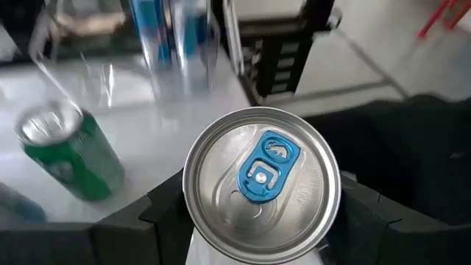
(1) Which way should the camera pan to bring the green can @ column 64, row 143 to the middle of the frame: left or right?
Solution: left
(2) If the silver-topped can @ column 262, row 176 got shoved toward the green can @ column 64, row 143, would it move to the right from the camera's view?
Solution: no
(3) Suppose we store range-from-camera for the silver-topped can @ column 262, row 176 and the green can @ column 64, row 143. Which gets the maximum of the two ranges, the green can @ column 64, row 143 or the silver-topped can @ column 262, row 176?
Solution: the green can
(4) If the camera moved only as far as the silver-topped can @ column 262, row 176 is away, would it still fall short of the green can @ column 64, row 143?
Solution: yes
